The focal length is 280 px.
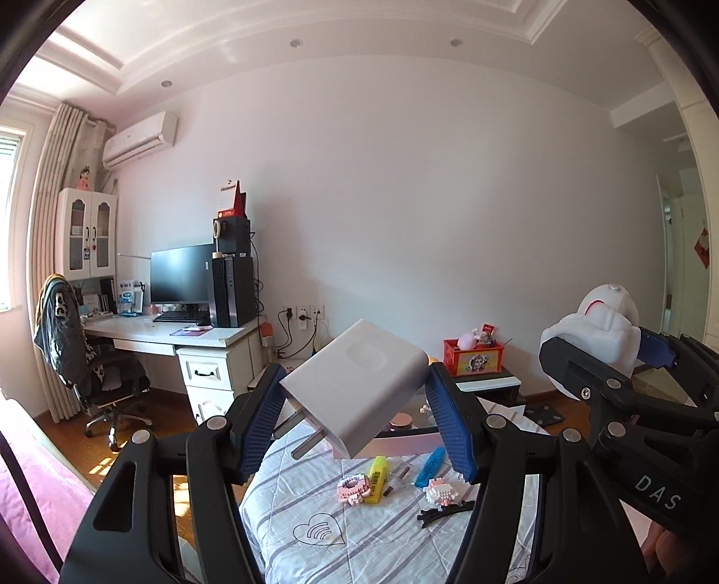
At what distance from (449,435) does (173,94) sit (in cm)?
273.8

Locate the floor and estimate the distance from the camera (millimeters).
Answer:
(157, 418), 1488 millimeters

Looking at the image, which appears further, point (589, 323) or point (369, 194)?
point (369, 194)

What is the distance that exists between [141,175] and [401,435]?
8.202 feet

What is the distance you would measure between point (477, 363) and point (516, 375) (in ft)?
1.730

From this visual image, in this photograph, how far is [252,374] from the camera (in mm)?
1398

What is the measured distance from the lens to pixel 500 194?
1.544 m

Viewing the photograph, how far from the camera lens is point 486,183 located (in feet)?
5.056

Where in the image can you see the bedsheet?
(360, 535)

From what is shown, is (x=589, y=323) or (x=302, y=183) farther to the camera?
(x=302, y=183)

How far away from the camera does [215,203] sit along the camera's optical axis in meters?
1.614

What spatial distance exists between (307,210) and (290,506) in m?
1.539

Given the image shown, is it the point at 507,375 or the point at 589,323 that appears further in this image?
the point at 507,375

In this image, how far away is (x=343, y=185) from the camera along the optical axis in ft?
5.177

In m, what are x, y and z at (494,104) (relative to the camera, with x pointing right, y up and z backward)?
(1.024, 1.390, -1.463)

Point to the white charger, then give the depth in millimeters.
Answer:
(355,391), 90 millimeters

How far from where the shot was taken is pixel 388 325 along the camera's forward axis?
64.91 inches

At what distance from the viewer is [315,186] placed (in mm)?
1583

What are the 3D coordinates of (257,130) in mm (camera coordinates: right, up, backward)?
(-651, 1125, -1553)

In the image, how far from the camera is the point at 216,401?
3.839 feet
